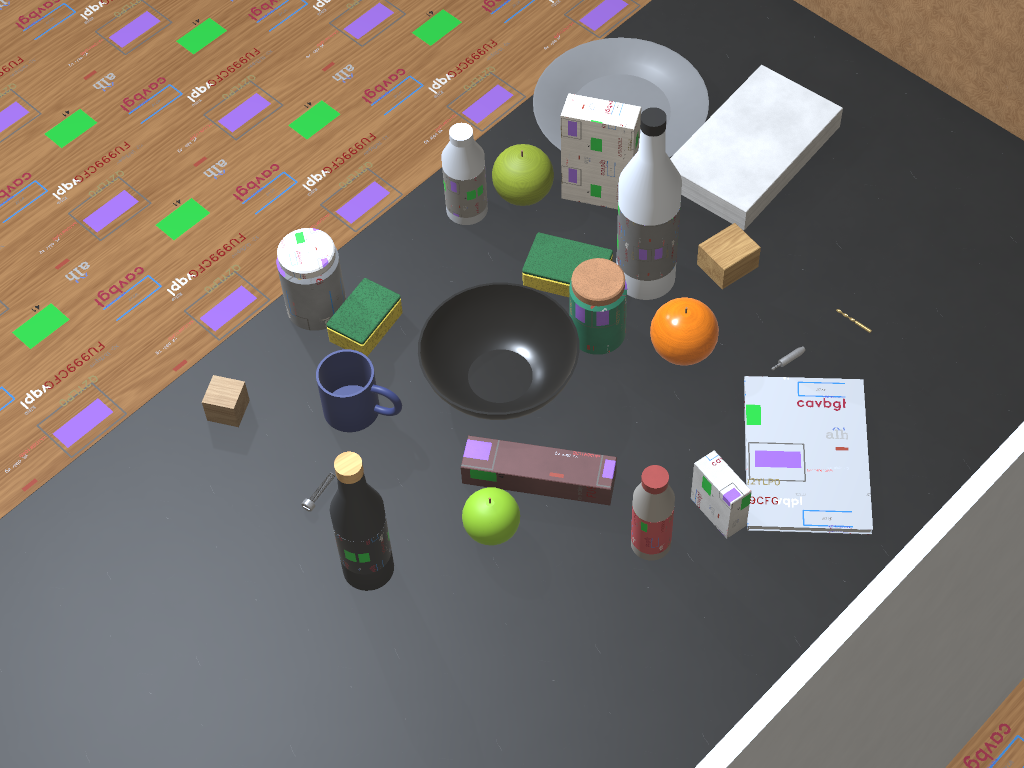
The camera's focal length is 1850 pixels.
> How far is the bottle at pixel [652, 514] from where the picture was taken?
2.06 m
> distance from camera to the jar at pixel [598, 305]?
2.23 m
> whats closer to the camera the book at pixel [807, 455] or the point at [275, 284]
the book at pixel [807, 455]
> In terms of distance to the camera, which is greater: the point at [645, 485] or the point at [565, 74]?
the point at [565, 74]
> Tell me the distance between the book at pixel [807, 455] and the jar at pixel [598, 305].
0.31 m
